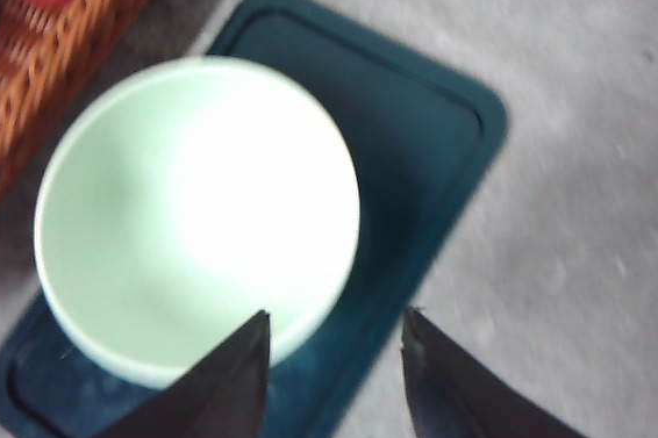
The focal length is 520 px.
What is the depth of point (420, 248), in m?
0.257
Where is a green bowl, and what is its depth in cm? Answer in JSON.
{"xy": [199, 205], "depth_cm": 26.1}
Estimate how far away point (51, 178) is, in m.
0.220
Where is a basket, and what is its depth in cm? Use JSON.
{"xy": [38, 57], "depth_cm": 23.1}
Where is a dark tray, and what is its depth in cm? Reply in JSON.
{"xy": [421, 127], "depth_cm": 27.0}
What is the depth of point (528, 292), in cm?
25.3
